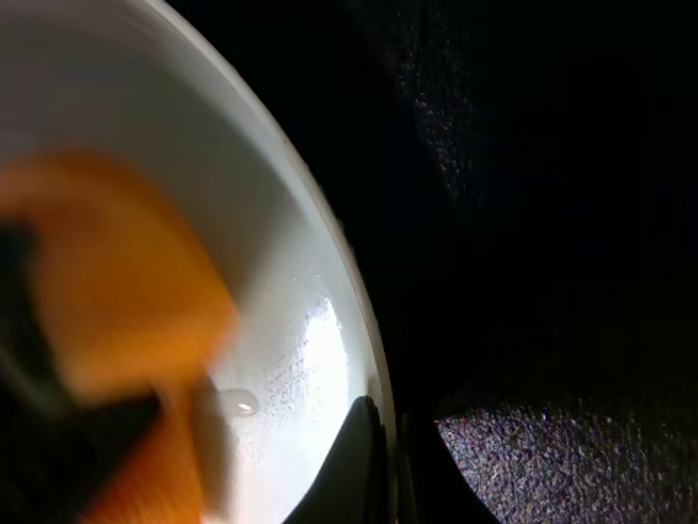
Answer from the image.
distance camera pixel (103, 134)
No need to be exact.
0.11m

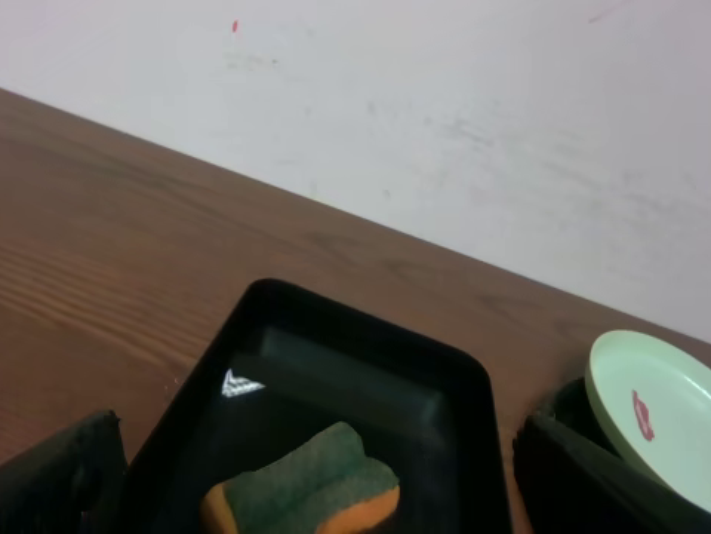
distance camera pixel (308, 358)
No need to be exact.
0.36m

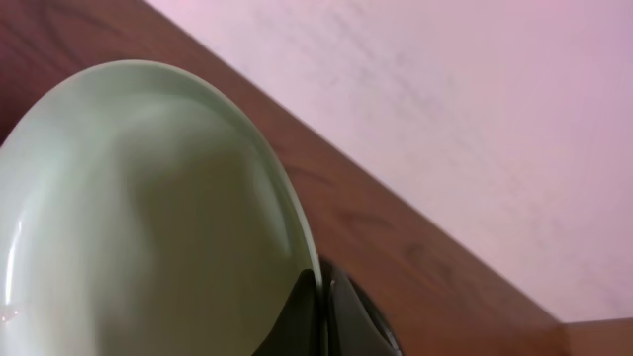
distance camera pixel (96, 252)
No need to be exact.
0.14m

